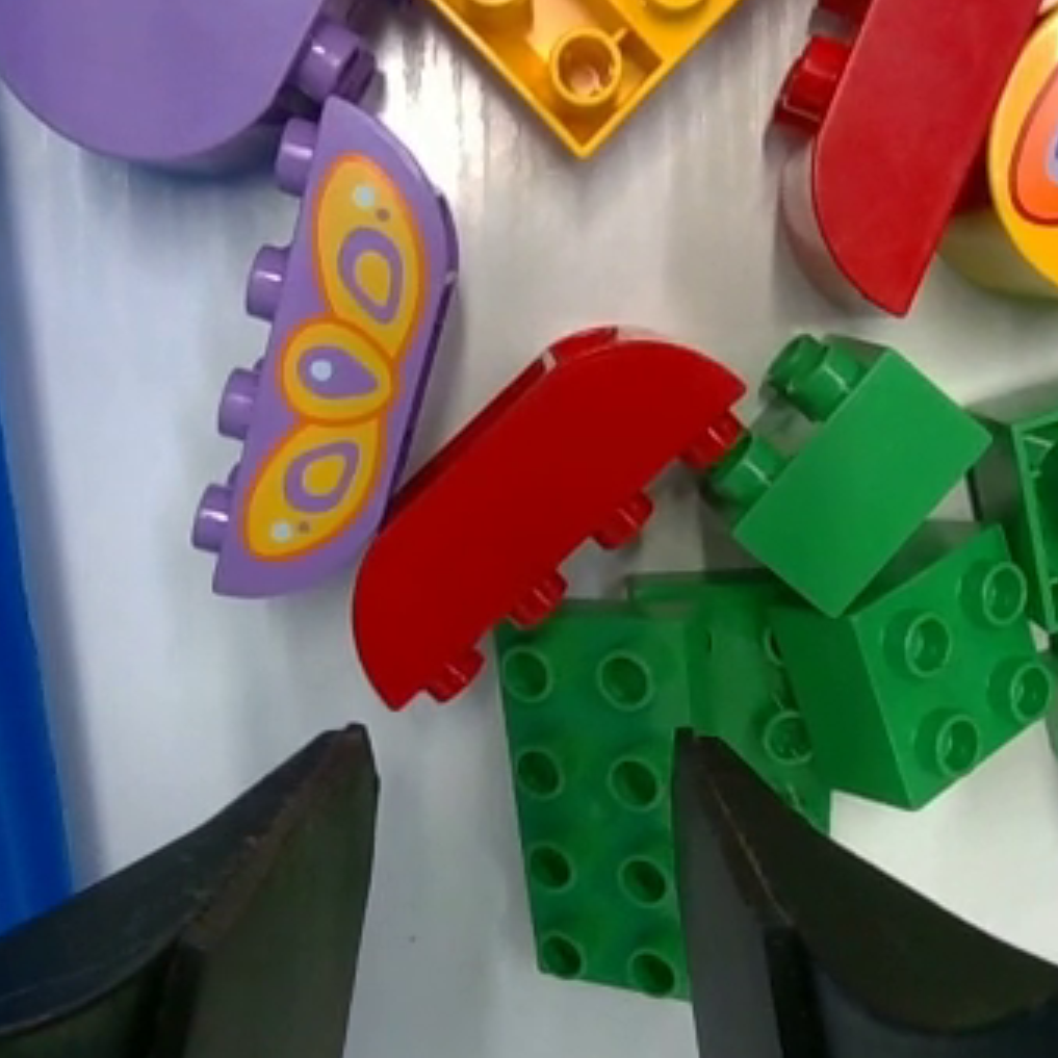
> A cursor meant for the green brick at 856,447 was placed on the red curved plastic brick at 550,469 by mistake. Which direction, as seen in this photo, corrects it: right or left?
Right
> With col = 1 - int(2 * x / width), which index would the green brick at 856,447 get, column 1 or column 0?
Column 0
